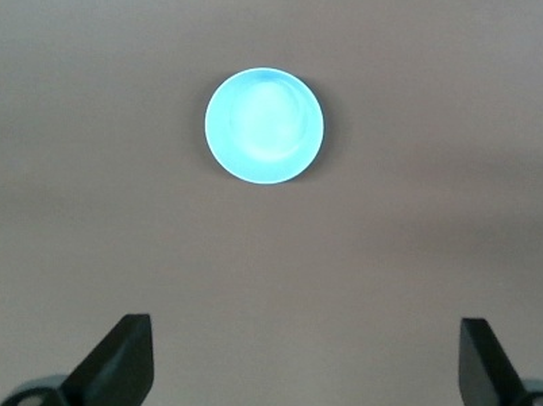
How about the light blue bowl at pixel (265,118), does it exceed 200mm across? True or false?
false
